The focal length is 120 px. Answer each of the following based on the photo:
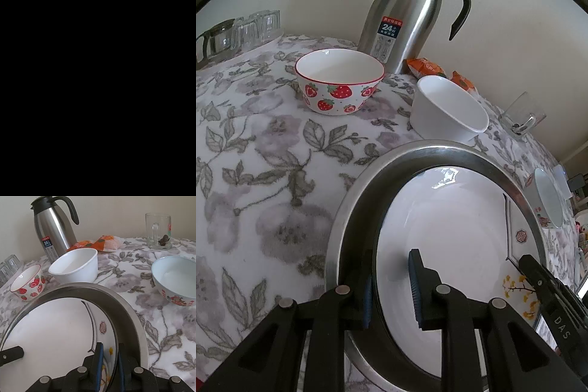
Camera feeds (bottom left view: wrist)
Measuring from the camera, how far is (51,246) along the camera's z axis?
0.38 m

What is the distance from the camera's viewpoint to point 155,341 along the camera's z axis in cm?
15.3

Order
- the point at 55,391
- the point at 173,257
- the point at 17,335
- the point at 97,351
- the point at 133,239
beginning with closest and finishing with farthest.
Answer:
the point at 55,391
the point at 97,351
the point at 17,335
the point at 173,257
the point at 133,239

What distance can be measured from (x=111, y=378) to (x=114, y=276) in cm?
22.8

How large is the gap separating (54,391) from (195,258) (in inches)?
16.34

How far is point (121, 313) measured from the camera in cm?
13.2

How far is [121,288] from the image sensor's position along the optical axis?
0.25 m

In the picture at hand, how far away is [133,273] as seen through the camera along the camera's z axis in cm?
27.6

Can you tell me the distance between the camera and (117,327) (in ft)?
0.41

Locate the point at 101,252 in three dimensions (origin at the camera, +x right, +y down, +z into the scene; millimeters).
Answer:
(11, -137, 389)

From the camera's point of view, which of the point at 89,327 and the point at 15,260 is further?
the point at 15,260

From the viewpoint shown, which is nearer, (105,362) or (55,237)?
(105,362)

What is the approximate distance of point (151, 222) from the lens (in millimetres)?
290

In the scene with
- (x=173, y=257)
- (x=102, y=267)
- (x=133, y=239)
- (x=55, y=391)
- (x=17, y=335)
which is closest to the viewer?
(x=55, y=391)

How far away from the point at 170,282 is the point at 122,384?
200 mm

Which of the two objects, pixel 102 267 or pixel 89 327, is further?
pixel 102 267

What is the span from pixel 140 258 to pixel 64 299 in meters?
0.24

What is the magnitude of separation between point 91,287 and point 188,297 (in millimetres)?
135

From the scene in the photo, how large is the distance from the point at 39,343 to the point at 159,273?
0.787 ft

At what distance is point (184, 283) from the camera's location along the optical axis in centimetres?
19.0

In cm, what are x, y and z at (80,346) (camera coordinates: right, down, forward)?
(-2.4, 6.7, 14.7)

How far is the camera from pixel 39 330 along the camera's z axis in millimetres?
177

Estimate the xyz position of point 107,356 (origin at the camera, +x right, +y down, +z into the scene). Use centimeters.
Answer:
(0.9, 6.4, 11.3)
